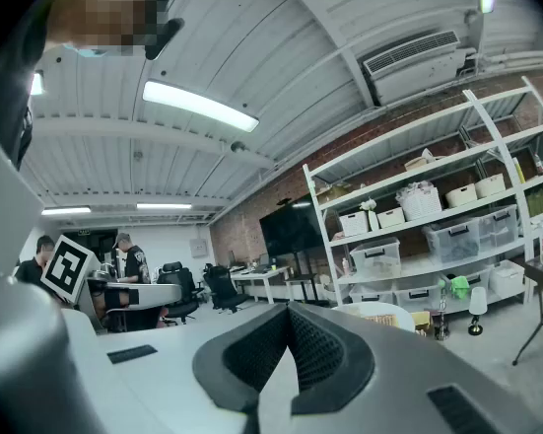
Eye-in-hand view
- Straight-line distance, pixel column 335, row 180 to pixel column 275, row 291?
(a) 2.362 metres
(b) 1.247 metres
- a
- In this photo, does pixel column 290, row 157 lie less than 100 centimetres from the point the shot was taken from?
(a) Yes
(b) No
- b
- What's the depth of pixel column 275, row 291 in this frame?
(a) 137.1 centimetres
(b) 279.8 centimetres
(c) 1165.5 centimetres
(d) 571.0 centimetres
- b
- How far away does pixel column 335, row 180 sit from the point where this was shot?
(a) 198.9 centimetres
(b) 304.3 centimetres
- a
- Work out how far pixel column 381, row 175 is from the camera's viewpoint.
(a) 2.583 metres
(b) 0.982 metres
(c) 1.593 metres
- c
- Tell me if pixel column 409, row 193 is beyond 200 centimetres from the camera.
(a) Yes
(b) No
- b
